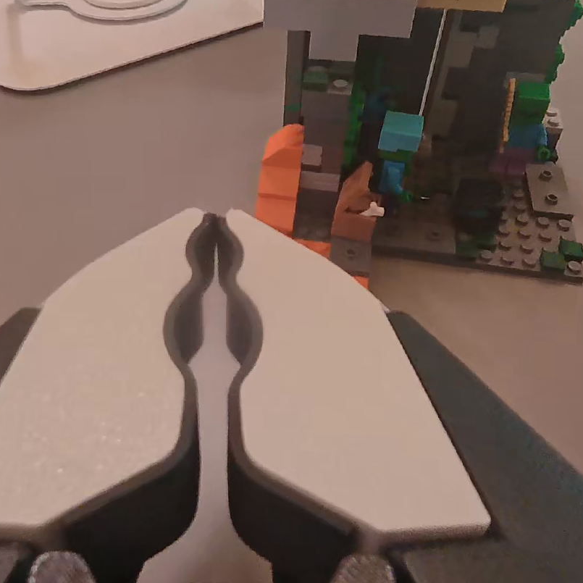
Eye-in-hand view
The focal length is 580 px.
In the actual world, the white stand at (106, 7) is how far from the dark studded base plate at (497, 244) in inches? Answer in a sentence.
The vector from the white stand at (106, 7) to the dark studded base plate at (497, 244) has a length of 11.4 in.
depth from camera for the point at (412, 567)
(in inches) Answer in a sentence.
The z-distance from the camera to the point at (412, 567) is 2.5 in.
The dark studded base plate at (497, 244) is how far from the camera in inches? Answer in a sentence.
The scene depth at the dark studded base plate at (497, 244) is 9.6 in.
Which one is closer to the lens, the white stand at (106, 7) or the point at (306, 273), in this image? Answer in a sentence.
The nearer to the camera, of the white stand at (106, 7) and the point at (306, 273), is the point at (306, 273).
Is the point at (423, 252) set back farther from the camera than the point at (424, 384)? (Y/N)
Y
